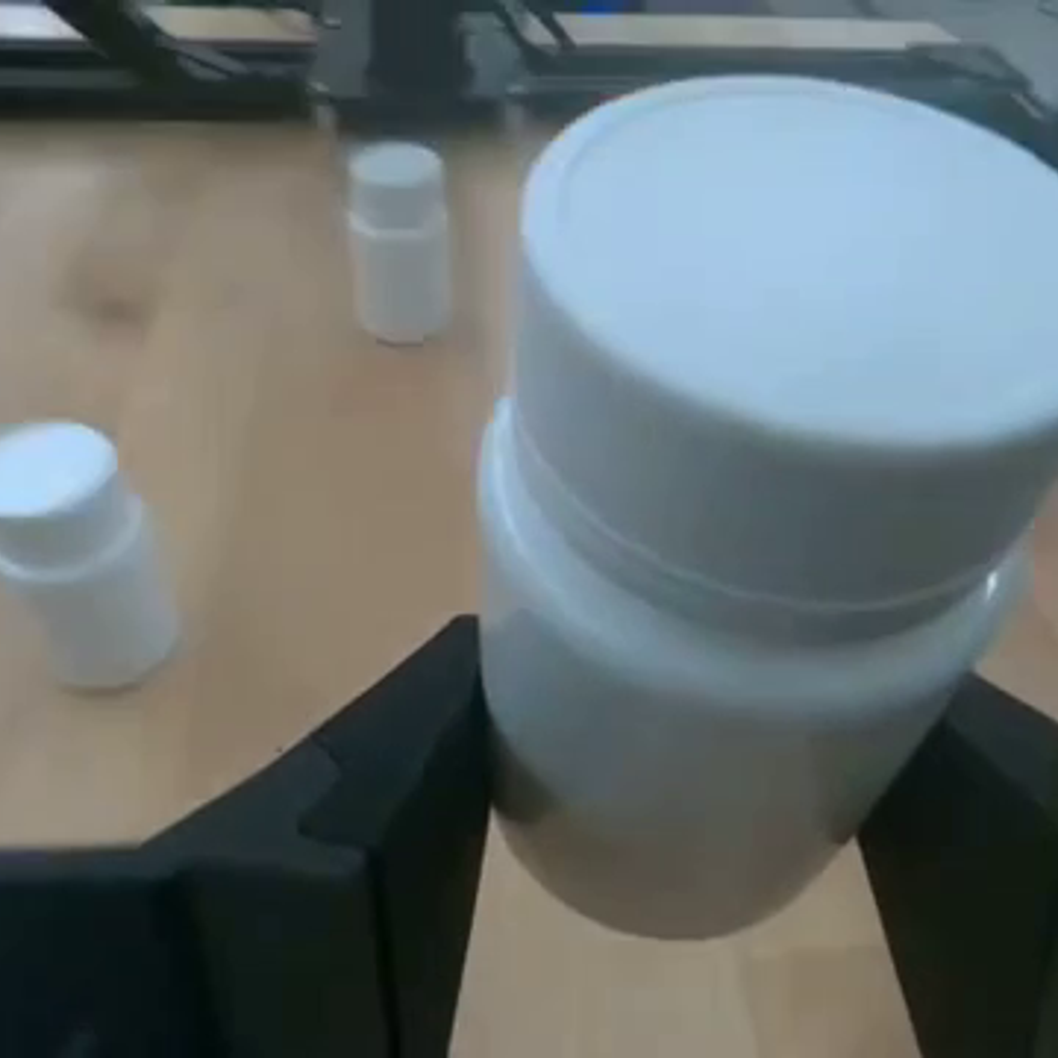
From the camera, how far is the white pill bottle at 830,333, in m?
0.054m
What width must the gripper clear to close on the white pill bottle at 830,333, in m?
0.039m
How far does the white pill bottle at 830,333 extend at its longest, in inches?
3.0in
